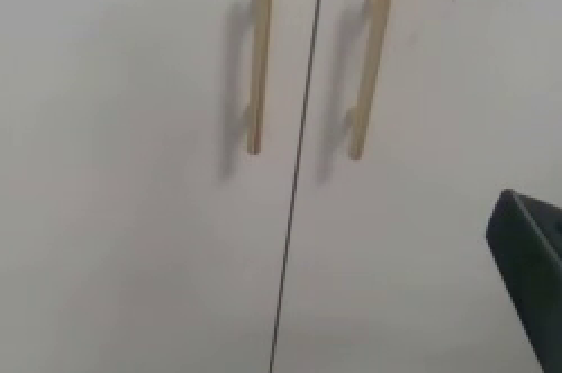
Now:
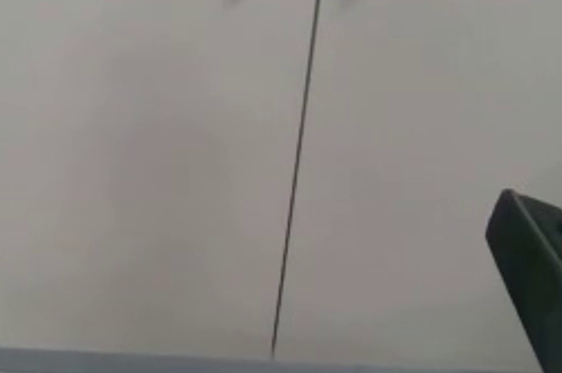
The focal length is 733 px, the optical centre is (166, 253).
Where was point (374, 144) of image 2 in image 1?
[346, 282]
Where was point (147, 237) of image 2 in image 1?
[150, 347]
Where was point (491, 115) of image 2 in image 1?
[444, 263]
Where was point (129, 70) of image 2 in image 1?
[135, 225]
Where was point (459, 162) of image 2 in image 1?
[419, 297]
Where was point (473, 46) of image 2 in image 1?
[427, 213]
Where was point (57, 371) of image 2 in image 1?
out of view
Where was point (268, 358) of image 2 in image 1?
out of view
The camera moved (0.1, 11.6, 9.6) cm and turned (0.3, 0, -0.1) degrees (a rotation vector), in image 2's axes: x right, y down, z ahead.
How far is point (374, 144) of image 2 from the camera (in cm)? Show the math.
Match in image 1: (346, 282)
Lens distortion: small
With the camera's turn undone = (346, 282) rotated by (-0.3, 0, 0.1) degrees = (346, 286)
Parallax in y = 286 - 144 = 142 px
Pixels from centre = 286 - 253 = 33 px
Depth = (focal length · move down - pixels from centre · move ahead) / parallax = (733 · 11.6 - 33 · 9.6) / 142 = (8502.8 - 316.8) / 142 = 8186 / 142 = 57.6 cm
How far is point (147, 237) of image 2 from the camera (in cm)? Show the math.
Match in image 1: (150, 347)
Lens distortion: small
With the camera's turn undone = (150, 347) rotated by (-0.3, 0, 0.1) degrees = (150, 351)
Parallax in y = 351 - 237 = 114 px
Pixels from centre = 351 - 253 = 98 px
Depth = (focal length · move down - pixels from centre · move ahead) / parallax = (733 · 11.6 - 98 · 9.6) / 114 = (8502.8 - 940.8) / 114 = 7562 / 114 = 66.3 cm
